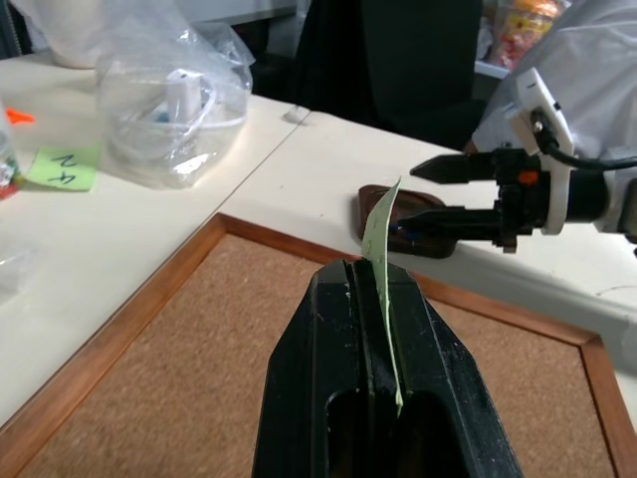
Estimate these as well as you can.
If you measured straight from the spot at pixel x=183, y=152 to the spot at pixel x=128, y=406 with a ruler, what would you get?
240 millimetres
What is the depth value of the spot at pixel x=583, y=365?
259 millimetres
Ranking the spot at pixel x=131, y=121 and the spot at pixel x=128, y=406 by distance from the camera, which comes out farther?
The spot at pixel x=131, y=121
What's the distance from my viewpoint to the spot at pixel x=252, y=220?
340 millimetres
please estimate depth for the spot at pixel x=605, y=436
218 millimetres
Camera-to-spot at pixel x=266, y=201 range?
368 millimetres
From this vantage point, how far off is the spot at pixel x=183, y=152?
363 millimetres
